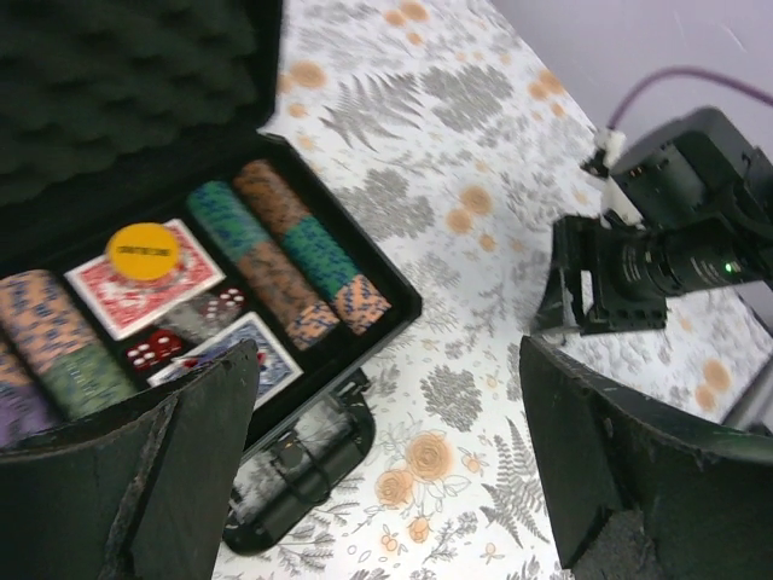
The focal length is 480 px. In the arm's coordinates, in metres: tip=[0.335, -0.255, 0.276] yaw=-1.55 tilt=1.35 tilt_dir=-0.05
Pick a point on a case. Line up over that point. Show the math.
Case: at (135, 102)
Spot straight below the gripper: (293, 456)
Gap right in the picture ≈ -0.140 m
Gap up in the picture ≈ 0.213 m
Picture right, in the arm's axes = (cos(yaw), sin(yaw)) = (cos(-1.55), sin(-1.55)) = (0.021, -1.000)
Picture up, in the arm's axes = (-sin(yaw), cos(yaw)) = (1.000, 0.021)
Move = gap right · picture right + gap up · picture up = -0.140 · (0.021, -1.000) + 0.213 · (1.000, 0.021) = (0.210, 0.144) m
Target = tip + move = (0.335, -0.255) + (0.210, 0.144) = (0.545, -0.111) m
Distance to move = √(0.210² + 0.144²) = 0.255 m
Lined up already (within 0.02 m)? 0.255 ≥ 0.02, so no
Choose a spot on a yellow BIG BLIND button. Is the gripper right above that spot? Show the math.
Yellow BIG BLIND button: at (143, 250)
Spot straight below the gripper: (293, 456)
Gap right in the picture ≈ -0.129 m
Gap up in the picture ≈ 0.140 m
Picture right, in the arm's axes = (cos(yaw), sin(yaw)) = (cos(-1.55), sin(-1.55)) = (0.021, -1.000)
Picture up, in the arm's axes = (-sin(yaw), cos(yaw)) = (1.000, 0.021)
Move = gap right · picture right + gap up · picture up = -0.129 · (0.021, -1.000) + 0.140 · (1.000, 0.021) = (0.137, 0.132) m
Target = tip + move = (0.335, -0.255) + (0.137, 0.132) = (0.472, -0.123) m
Distance to move = √(0.137² + 0.132²) = 0.190 m
Lined up (within 0.02 m)? 0.190 ≥ 0.02, so no
